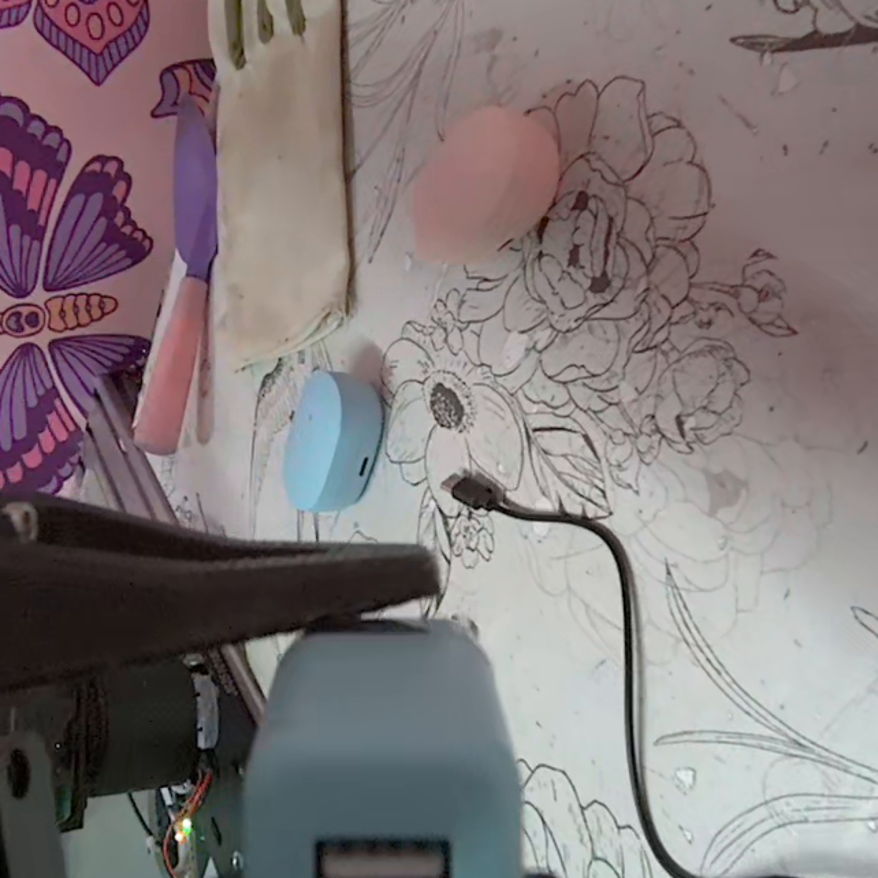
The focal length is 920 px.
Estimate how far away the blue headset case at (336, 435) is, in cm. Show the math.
Actual size ≈ 5.8 cm
Opposite edges: (312, 512), (355, 375)
Size in pixels = √((355 - 312)² + (512 - 375)²) = 144 px
Distance from the camera = focal length × actual size / size in pixels = 920 × 5.8 / 144 = 37.1 cm
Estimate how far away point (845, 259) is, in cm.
22.9
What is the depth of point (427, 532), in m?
0.365
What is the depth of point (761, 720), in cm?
23.9
